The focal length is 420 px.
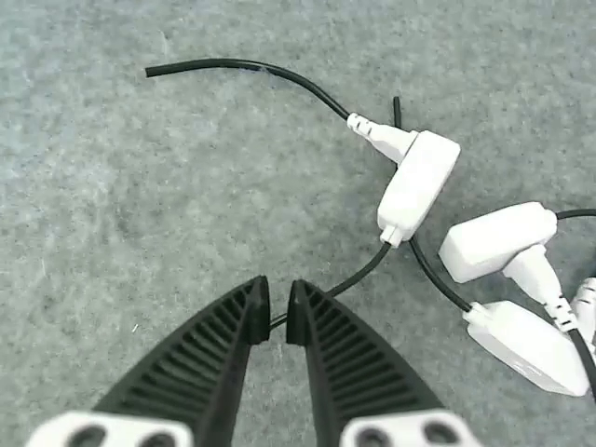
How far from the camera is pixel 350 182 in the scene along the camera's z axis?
23.3 centimetres

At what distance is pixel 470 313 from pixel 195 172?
0.16 metres

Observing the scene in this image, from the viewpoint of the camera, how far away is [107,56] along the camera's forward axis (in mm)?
242

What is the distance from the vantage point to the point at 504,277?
226 millimetres

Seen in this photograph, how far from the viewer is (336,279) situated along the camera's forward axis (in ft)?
0.72

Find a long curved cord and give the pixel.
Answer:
(233, 63)

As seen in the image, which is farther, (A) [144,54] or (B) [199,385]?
(A) [144,54]

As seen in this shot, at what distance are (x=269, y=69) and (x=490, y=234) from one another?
15.1 cm

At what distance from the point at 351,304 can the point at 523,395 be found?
97mm

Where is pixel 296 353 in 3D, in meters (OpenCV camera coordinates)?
(-0.005, 0.064, 0.208)

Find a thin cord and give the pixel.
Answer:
(362, 273)

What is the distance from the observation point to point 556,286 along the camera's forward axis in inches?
7.39

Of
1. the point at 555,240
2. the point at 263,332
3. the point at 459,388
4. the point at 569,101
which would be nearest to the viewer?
the point at 263,332

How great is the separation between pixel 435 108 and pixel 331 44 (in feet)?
0.24

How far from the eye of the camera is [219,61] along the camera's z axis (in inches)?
9.64

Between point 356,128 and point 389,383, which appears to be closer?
point 389,383

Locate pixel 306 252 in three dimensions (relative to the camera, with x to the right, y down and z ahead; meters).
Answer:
(0.000, 0.015, 0.221)

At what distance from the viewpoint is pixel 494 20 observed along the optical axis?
0.864ft

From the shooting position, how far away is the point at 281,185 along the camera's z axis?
22.9cm
